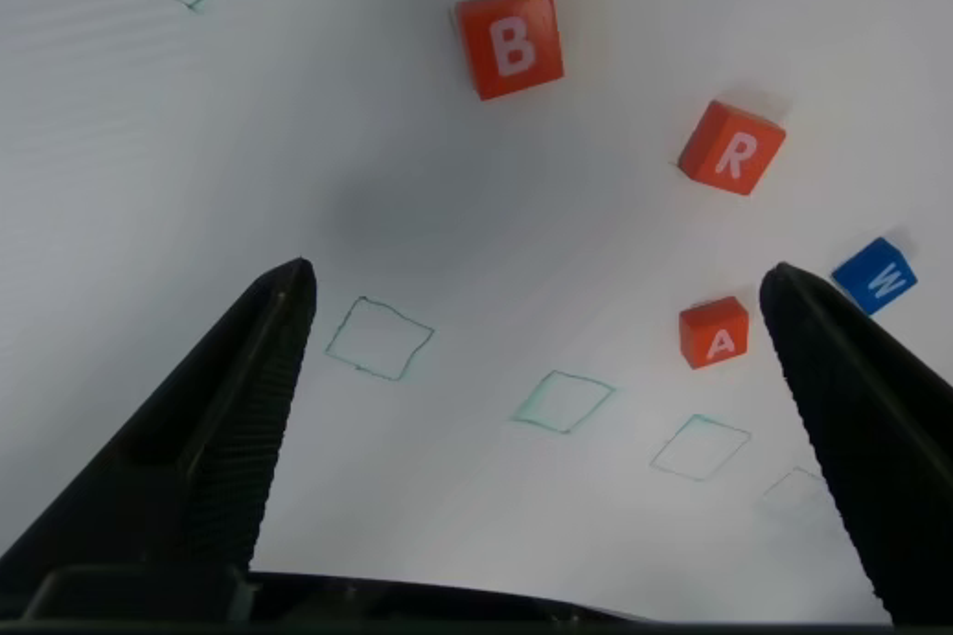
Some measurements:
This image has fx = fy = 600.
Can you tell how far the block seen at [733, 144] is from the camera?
0.232 meters
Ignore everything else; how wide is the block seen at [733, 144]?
0.033 meters
